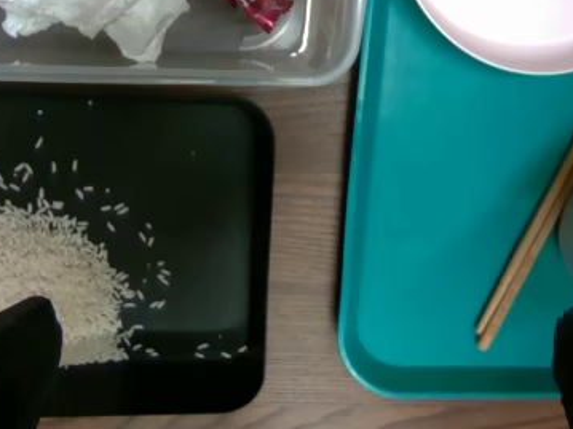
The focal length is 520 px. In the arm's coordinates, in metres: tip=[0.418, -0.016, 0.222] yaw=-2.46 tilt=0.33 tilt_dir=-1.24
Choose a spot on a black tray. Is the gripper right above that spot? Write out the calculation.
Black tray: pixel (177, 152)
Where the gripper would land: (264, 146)
Error right in the picture ~ -0.052 m
Error up in the picture ~ -0.003 m
Picture right, in the arm's axes = (cos(yaw), sin(yaw)) = (cos(-2.46), sin(-2.46)) = (-0.777, -0.630)
Picture up, in the arm's axes = (-sin(yaw), cos(yaw)) = (0.630, -0.777)
Move = error right * picture right + error up * picture up = -0.052 * (-0.777, -0.630) + (-0.003) * (0.630, -0.777) = (0.039, 0.035) m
Goal = tip + move = (0.418, -0.016) + (0.039, 0.035) = (0.457, 0.019) m
Length of the move = sqrt(0.039**2 + 0.035**2) = 0.052 m
Lined up (within 0.02 m)? 0.052 >= 0.02, so no
